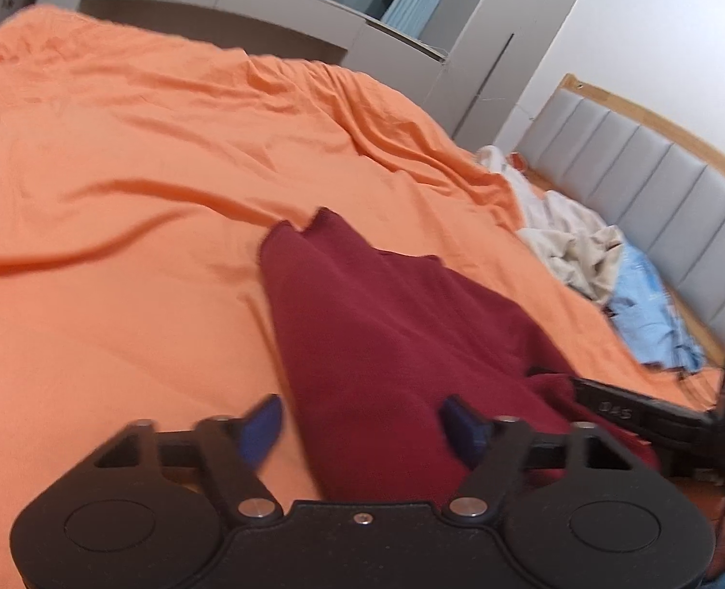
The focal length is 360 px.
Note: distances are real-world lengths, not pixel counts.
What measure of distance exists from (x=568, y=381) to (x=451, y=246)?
0.29m

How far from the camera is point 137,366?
15.7 centimetres

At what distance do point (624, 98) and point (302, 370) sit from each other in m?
1.66

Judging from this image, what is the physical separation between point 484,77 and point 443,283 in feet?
6.43

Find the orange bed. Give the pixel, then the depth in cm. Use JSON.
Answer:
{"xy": [117, 177], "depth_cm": 26.4}

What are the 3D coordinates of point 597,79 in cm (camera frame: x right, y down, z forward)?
(121.0, -114.2, 131.8)

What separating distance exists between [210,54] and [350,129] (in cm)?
40.1

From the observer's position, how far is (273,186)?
0.38 m

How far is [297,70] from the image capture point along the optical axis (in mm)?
726

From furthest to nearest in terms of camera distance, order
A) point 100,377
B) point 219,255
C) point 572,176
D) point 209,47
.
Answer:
point 572,176, point 209,47, point 219,255, point 100,377

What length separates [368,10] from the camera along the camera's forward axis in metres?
1.97

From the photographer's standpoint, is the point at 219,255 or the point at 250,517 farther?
the point at 219,255

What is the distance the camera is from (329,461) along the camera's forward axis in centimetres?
13.5

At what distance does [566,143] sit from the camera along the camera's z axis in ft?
4.00

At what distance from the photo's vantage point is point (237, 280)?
242 mm

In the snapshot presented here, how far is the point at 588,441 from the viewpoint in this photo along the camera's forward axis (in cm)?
7.8

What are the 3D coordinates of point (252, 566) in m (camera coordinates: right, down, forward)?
(-0.017, 0.042, 0.042)

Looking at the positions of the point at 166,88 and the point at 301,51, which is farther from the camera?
the point at 301,51
